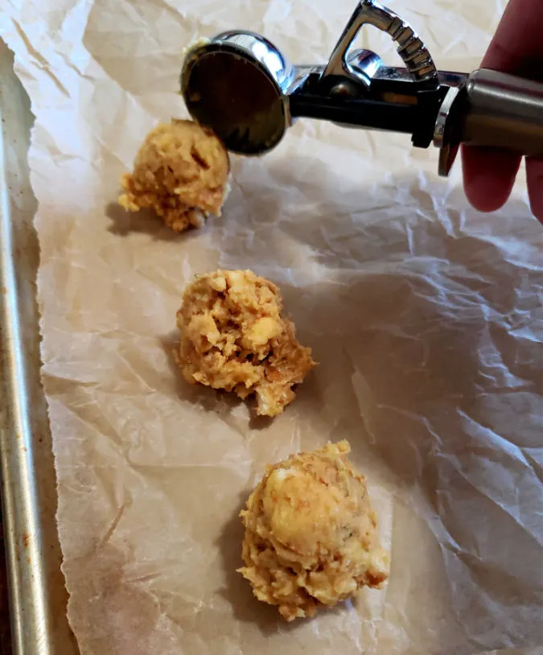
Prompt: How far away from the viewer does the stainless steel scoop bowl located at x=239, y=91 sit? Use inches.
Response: about 11.4 in

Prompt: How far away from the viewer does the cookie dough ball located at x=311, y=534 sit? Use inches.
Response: about 9.5 in

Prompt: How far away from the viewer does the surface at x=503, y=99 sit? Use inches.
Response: about 9.8 in

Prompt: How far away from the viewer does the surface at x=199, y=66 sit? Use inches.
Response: about 11.4 in

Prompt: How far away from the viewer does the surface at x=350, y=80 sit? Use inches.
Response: about 10.4 in

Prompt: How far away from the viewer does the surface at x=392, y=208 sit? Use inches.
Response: about 12.3 in

